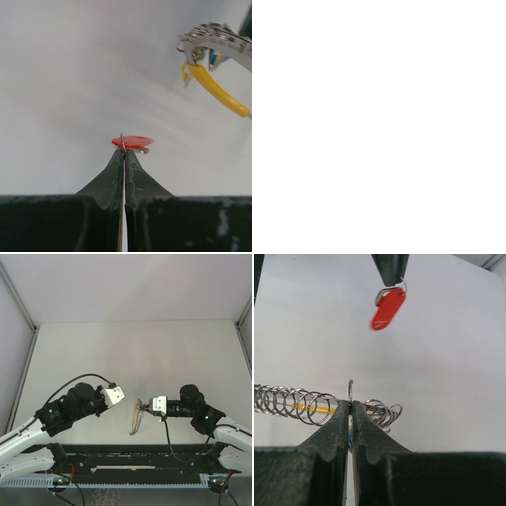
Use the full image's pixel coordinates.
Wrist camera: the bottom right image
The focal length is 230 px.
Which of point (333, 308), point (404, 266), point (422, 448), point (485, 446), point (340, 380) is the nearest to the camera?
point (404, 266)

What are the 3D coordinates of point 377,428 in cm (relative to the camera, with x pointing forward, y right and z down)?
(9.9, -0.1, 2.1)

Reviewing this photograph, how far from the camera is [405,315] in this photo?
477mm

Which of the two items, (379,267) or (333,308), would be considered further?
(333,308)

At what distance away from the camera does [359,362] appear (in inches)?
14.67

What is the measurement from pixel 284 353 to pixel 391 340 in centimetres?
20.0

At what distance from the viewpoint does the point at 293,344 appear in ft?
1.07

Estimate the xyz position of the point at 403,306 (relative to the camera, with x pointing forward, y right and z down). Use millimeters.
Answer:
(486, 49, -155)

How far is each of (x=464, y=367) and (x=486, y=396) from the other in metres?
0.08

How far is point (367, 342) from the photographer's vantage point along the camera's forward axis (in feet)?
1.31

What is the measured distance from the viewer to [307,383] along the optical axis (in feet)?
1.03

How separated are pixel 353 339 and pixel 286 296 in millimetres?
131

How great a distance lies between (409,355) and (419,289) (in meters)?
0.20

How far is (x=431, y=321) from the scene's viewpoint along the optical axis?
511 millimetres

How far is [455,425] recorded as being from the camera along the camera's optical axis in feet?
1.38

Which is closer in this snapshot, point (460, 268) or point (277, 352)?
point (277, 352)

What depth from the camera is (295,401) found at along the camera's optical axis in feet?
0.49

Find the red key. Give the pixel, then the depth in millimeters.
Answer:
(388, 308), 201 millimeters
